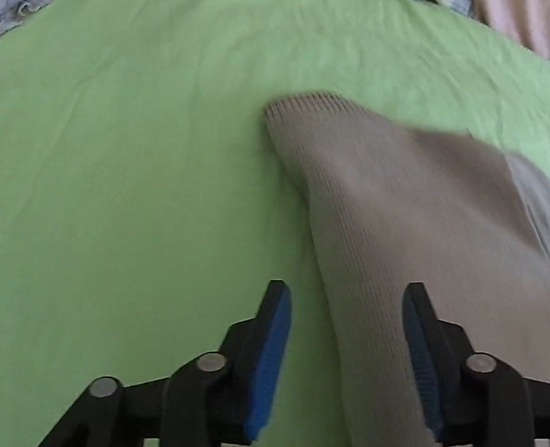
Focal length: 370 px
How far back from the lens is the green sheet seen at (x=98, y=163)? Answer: 22.1 cm
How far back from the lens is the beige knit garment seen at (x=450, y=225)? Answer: 20.3 cm
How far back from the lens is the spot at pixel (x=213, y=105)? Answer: 26.0 cm
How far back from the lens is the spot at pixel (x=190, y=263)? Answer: 20.4 cm
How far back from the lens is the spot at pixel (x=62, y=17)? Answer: 27.8 cm
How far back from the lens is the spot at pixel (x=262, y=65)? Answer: 29.0 cm
